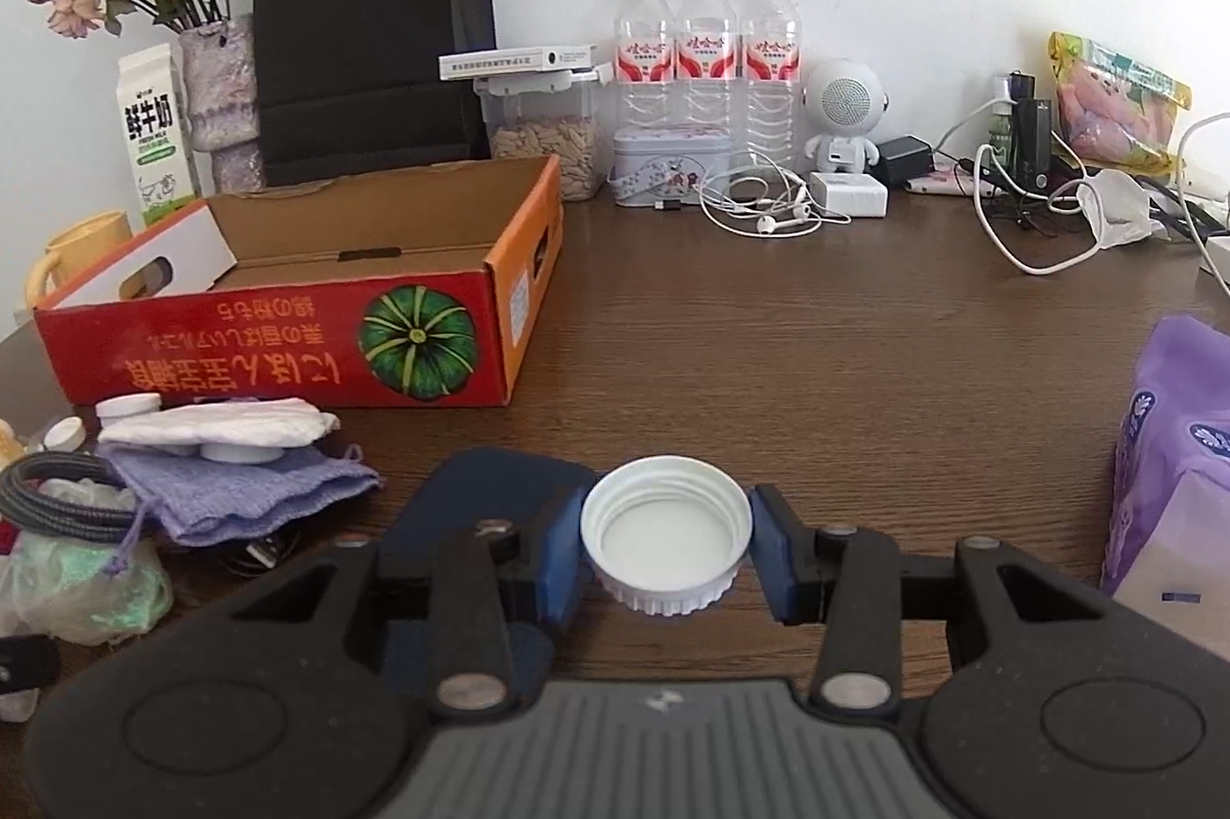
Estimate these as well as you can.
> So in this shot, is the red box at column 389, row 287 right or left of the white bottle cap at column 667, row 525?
left
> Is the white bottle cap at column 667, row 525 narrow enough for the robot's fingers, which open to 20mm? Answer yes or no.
no
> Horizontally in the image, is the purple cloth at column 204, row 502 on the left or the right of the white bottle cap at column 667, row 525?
left
